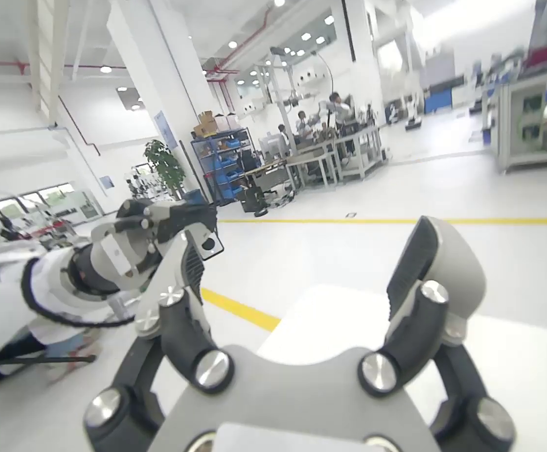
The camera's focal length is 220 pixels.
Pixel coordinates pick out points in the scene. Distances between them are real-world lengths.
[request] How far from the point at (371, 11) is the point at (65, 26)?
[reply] 21.4 ft
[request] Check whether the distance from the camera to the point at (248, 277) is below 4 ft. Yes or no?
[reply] no
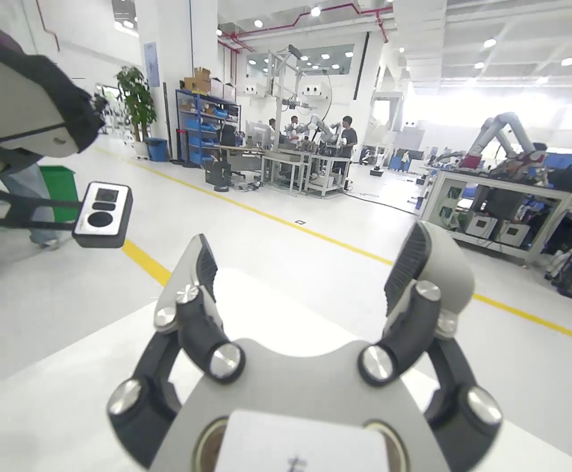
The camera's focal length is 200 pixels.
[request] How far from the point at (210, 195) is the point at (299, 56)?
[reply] 9.4 ft
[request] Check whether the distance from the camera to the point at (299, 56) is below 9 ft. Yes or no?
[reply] no
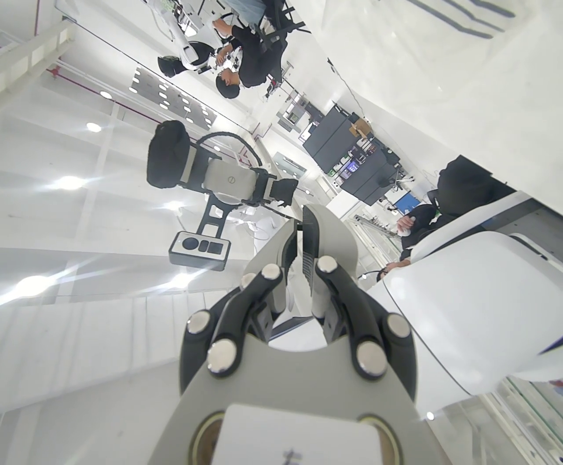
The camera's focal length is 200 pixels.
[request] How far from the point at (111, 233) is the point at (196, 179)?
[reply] 16.7 ft
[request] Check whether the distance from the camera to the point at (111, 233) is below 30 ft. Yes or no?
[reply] yes
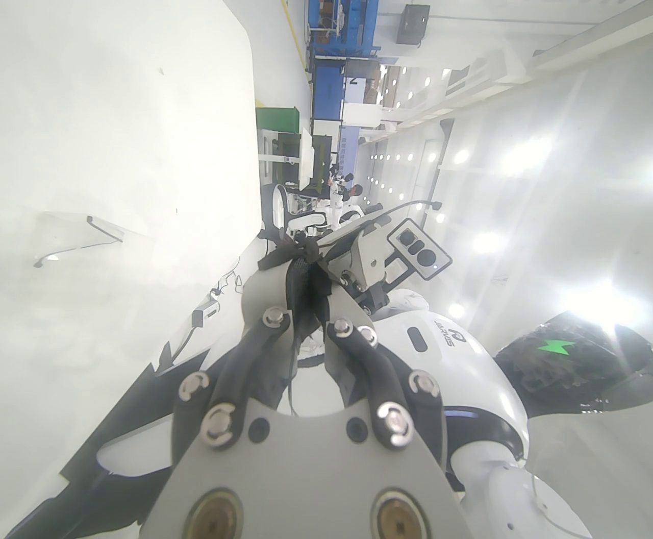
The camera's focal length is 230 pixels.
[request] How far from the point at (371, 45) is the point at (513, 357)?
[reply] 19.8 ft
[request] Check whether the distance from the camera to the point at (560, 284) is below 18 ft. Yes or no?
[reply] yes
